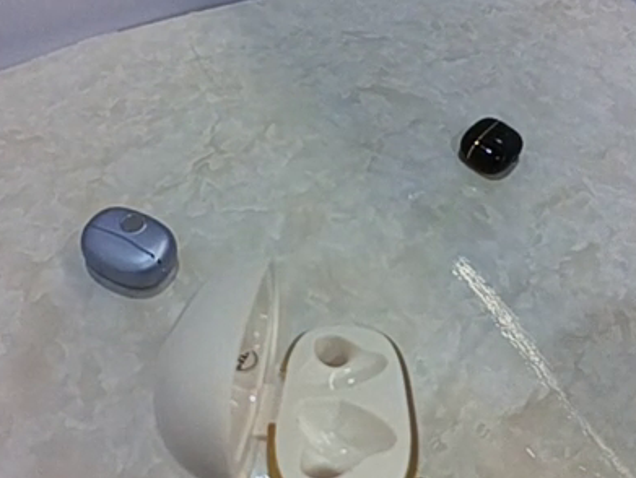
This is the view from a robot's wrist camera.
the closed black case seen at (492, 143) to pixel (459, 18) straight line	24.9 cm.
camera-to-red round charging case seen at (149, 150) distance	No red round charging case in this image.
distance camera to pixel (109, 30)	52.6 cm.
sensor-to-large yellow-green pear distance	Not in view.
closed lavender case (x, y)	(130, 247)
